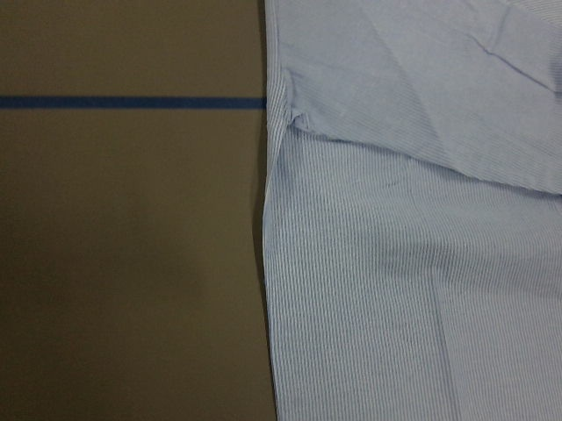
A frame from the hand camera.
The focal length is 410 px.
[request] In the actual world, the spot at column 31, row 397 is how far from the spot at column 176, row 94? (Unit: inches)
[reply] 8.8 inches
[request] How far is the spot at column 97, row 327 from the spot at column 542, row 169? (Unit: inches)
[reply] 14.4 inches
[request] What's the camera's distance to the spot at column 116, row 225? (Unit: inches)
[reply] 11.2 inches
